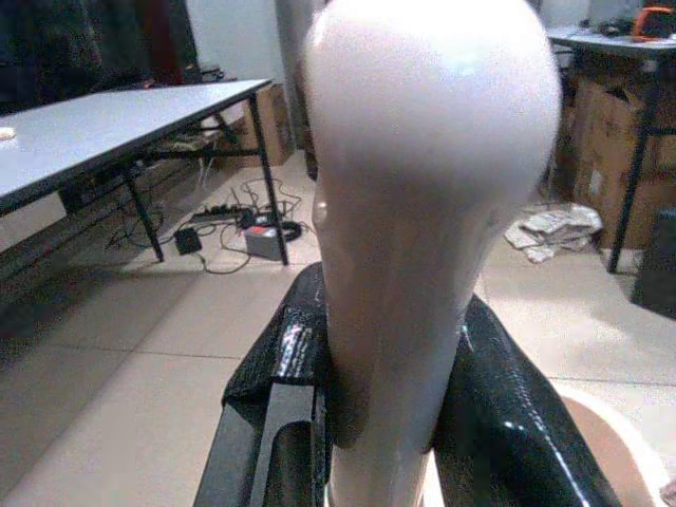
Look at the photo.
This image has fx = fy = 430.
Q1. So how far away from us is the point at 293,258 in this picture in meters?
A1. 1.60

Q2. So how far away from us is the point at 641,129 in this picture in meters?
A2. 1.13

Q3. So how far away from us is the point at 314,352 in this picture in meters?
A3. 0.06

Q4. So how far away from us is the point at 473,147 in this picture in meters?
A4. 0.06

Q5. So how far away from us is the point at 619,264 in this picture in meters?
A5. 1.33

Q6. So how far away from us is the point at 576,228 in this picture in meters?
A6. 1.42

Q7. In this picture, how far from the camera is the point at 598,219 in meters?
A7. 1.41

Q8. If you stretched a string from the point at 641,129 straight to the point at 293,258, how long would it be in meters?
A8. 1.14

